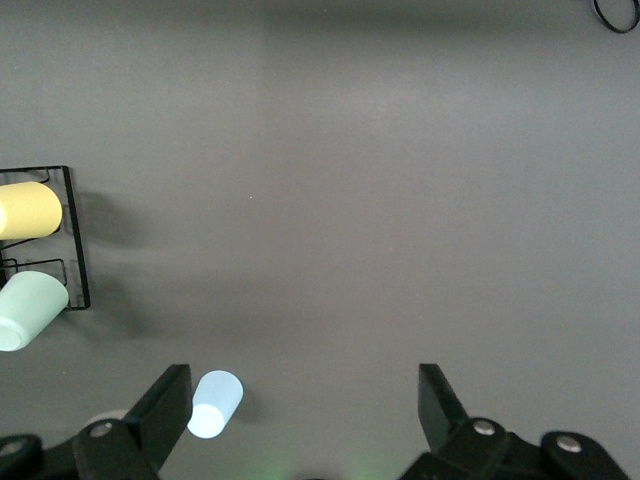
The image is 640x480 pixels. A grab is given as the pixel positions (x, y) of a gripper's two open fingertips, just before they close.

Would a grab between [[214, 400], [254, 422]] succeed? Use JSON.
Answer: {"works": false, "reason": "finger_hits_object"}

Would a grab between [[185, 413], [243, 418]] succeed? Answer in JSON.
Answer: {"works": true}

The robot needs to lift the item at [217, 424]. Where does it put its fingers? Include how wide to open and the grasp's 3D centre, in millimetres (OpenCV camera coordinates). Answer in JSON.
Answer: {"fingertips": [[191, 397], [236, 416]], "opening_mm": 75, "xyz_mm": [-166, 254, 589]}

